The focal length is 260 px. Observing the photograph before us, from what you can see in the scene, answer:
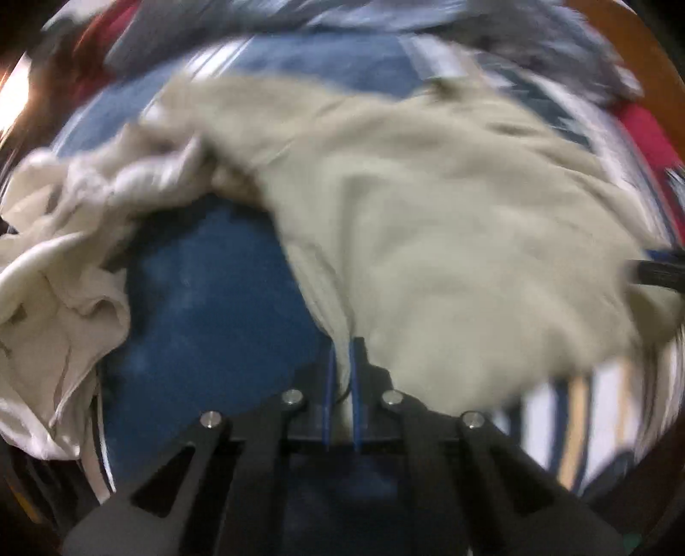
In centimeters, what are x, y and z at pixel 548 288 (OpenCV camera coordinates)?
(11.6, 0.5, 11.7)

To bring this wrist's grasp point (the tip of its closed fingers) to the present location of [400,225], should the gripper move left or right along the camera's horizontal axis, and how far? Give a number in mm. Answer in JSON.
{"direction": "right", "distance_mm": 29}

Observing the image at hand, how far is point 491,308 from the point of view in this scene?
115 millimetres

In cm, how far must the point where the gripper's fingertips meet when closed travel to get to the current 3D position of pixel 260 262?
6.7

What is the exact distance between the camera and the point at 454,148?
5.56 inches

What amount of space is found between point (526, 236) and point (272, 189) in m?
0.153

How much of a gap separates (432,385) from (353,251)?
0.074 metres

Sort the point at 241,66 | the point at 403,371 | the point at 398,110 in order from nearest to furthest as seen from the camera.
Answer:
the point at 403,371, the point at 398,110, the point at 241,66

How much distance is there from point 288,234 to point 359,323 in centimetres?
5.9

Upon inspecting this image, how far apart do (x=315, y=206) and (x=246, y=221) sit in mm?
49

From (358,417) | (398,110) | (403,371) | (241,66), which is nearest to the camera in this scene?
(358,417)

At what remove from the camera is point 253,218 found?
6.04 inches

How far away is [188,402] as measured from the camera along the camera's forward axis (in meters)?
0.119

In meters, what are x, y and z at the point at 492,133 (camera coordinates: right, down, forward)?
(0.109, -0.107, 0.148)

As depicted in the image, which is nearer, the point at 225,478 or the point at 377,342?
the point at 225,478

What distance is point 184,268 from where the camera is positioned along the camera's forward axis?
0.143 m

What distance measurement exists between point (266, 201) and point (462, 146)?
128 millimetres

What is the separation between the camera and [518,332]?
4.33 inches

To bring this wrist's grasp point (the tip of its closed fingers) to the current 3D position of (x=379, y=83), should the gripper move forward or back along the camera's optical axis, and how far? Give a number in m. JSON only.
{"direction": "forward", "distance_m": 0.059}

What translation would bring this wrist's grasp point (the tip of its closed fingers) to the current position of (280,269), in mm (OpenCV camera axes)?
(-35, -40, 14)

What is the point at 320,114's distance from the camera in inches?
6.06

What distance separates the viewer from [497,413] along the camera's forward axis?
0.337ft

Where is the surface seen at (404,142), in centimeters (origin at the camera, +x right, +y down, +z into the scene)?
(3.7, -8.5, 14.4)

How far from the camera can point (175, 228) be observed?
15.2 centimetres

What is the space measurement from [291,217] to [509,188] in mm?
137

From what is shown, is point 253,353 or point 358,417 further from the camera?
point 253,353

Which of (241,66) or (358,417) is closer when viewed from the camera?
(358,417)
